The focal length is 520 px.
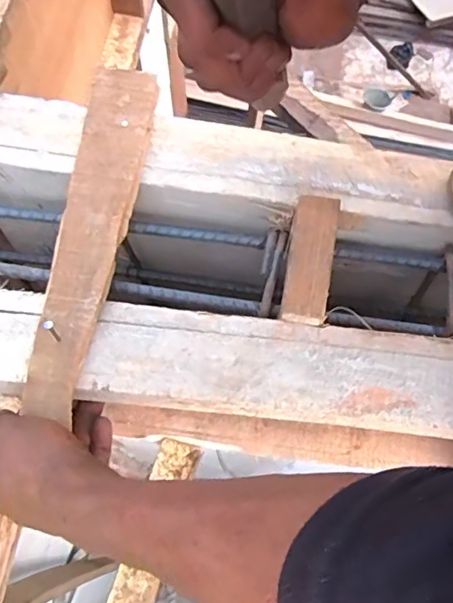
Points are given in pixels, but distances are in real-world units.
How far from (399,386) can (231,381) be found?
0.409ft

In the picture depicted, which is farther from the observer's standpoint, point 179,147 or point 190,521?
point 179,147

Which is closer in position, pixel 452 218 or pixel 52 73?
pixel 452 218

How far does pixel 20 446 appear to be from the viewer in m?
0.311

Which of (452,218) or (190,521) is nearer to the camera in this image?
(190,521)

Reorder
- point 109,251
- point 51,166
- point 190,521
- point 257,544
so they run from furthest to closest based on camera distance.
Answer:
point 51,166
point 109,251
point 190,521
point 257,544

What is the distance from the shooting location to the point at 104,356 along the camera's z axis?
0.386 m

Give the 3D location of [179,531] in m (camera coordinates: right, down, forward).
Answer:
(-0.020, 0.097, 0.218)

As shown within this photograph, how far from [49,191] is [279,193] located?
0.202 metres

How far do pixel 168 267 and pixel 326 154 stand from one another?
21.3 centimetres

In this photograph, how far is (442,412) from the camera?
37.5cm

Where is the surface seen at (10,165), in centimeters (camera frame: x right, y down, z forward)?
(-17.9, -11.3, 44.4)

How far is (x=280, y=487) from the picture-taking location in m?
0.220

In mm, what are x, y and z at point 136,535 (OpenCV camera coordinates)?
(-41, 107, 236)

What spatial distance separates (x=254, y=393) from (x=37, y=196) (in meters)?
0.271

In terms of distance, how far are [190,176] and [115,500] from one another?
276 millimetres

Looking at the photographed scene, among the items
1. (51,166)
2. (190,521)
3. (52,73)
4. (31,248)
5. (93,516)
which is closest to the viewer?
(190,521)

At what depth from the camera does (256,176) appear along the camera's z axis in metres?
0.447

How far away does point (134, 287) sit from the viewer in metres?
0.440

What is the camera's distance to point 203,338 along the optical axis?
1.295 ft

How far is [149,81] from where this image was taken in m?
0.458

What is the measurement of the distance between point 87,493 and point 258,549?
0.115 meters

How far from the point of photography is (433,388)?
383 millimetres
